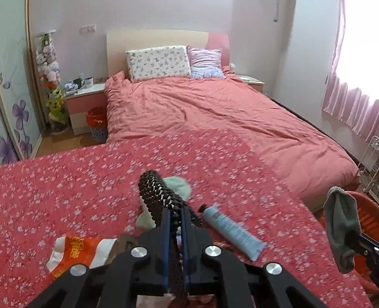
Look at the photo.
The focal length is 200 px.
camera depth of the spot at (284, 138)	1.096 m.
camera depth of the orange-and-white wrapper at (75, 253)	0.187 m.
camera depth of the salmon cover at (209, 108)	1.356 m.
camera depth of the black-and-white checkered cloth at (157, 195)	0.151 m.
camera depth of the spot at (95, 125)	1.633 m.
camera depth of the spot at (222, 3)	1.923 m.
